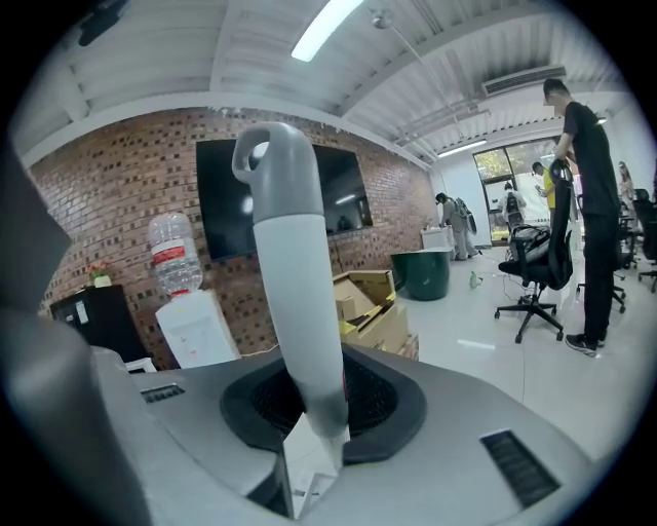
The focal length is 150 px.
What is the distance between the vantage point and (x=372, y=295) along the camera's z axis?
881 millimetres

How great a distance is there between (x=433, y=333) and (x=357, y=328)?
4.168 feet

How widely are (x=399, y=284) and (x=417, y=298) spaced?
1.617 feet

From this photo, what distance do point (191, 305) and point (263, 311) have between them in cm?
68.4

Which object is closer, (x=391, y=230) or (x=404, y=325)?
(x=404, y=325)

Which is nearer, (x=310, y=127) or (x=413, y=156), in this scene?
(x=310, y=127)

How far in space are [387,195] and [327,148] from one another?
5.353 ft

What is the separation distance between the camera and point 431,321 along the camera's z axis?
4.926 feet

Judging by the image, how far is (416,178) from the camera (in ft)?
10.892

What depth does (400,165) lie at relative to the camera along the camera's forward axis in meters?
2.841

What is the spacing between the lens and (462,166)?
313.9 centimetres

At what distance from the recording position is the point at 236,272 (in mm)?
1160

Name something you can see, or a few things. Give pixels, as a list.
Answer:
- handle (292,288)

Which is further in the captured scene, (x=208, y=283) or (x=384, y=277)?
(x=208, y=283)

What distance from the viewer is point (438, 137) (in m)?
2.742

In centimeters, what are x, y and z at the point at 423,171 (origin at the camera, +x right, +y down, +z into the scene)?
(273.2, -271.9, 372.1)

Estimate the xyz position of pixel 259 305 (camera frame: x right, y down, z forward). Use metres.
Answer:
(-0.604, 0.353, 1.263)

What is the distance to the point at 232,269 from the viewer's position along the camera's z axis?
113.9cm
